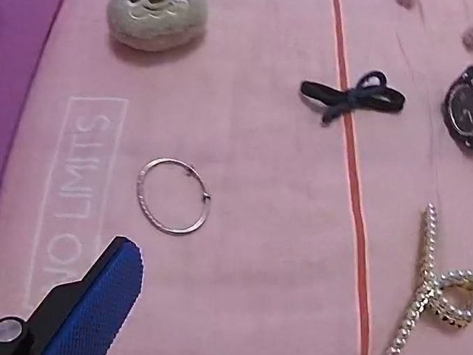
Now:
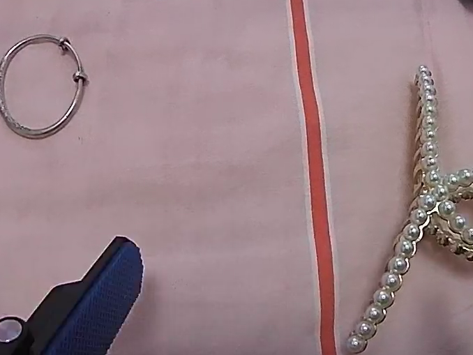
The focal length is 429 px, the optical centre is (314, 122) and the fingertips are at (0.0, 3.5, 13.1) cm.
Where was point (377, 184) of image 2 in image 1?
[396, 277]
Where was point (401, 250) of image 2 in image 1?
[410, 316]
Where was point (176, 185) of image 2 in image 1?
[274, 273]
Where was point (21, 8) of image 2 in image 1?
[149, 131]
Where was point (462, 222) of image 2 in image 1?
[446, 302]
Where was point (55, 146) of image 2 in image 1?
[189, 242]
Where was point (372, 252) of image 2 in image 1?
[391, 317]
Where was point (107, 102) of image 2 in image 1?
[224, 214]
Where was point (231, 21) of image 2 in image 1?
[307, 163]
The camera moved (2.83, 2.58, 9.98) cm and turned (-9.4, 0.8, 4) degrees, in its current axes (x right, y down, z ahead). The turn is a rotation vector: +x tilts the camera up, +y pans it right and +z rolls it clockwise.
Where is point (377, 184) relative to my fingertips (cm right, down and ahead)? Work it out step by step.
Same point in image 1: (396, 277)
Lens distortion: too large to triangulate
Depth ~ 15.9 cm
Right of the camera = (x - centre x) * depth / focal length = (377 - 314) * 15.9 / 429 = 2.3 cm
Down from the camera = (y - centre y) * depth / focal length = (184 - 122) * 15.9 / 429 = 2.3 cm
Offset = (right, down, depth) - fingertips = (2.3, 2.3, 15.9) - (0.0, 3.5, 13.1) = (2.3, -1.2, 2.8) cm
If I closed now, would that point be between the fingertips? no
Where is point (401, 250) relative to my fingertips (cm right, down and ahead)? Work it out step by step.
Same point in image 1: (410, 316)
Lens distortion: too large to triangulate
Depth ~ 13.8 cm
Right of the camera ~ 2.9 cm
Down from the camera ~ 4.3 cm
Offset = (right, down, depth) - fingertips = (2.9, 4.3, 13.8) - (0.0, 3.5, 13.1) = (2.9, 0.8, 0.7) cm
If I closed now, would that point be between the fingertips? maybe
